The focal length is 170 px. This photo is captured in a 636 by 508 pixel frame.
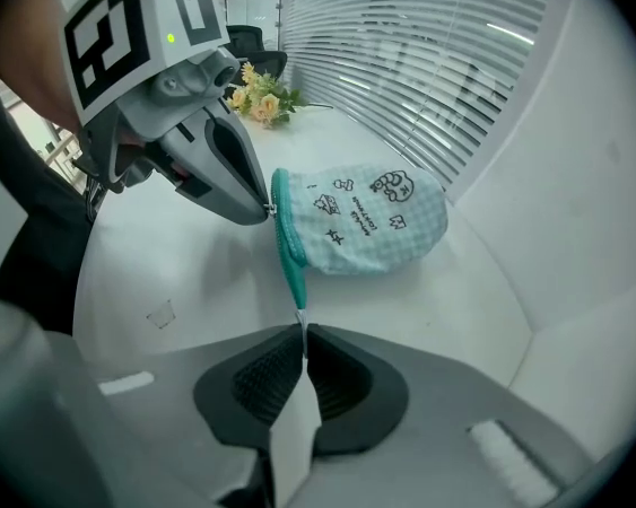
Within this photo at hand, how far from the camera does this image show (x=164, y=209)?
181 mm

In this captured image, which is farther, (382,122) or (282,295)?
(382,122)

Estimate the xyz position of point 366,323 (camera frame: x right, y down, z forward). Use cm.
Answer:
(4.6, 6.6, 15.6)

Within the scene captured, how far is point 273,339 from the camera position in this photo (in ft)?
0.292

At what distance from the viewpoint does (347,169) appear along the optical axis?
188mm

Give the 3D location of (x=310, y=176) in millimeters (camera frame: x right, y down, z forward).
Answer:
(-8, -90, 186)

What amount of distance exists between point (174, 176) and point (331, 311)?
166mm

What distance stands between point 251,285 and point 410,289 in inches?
6.63

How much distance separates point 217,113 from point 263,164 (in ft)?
0.536

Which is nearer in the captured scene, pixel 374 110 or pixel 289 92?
pixel 289 92

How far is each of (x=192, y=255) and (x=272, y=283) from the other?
9.6 centimetres

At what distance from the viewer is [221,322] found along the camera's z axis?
0.136 m

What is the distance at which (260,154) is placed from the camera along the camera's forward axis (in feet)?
0.873

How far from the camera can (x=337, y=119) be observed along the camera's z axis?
40.6 cm

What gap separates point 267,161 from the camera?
0.256 m

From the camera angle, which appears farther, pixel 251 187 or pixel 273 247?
pixel 273 247

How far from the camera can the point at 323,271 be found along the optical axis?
14.8 cm

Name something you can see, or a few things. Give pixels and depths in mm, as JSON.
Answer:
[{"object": "pouch", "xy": [367, 215], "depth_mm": 167}, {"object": "zip", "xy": [299, 291], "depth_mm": 136}]
